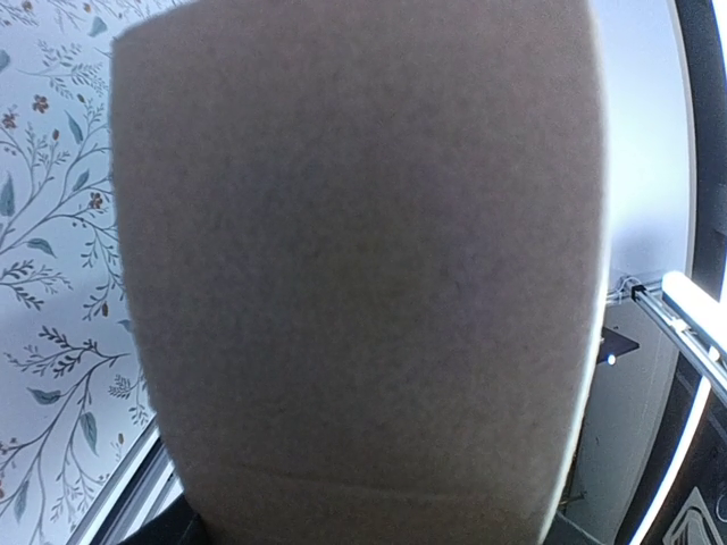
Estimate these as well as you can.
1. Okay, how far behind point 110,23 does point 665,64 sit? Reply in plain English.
That's about 31.3 cm.
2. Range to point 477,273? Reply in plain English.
Approximately 4.2 cm.
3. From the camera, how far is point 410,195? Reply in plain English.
The camera is 4.1 cm from point 410,195.
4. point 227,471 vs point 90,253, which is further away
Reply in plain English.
The farther one is point 90,253.
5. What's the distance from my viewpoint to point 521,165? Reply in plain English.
Around 3.8 cm.
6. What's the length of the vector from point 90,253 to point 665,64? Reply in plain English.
Best guess: 106.3 cm.
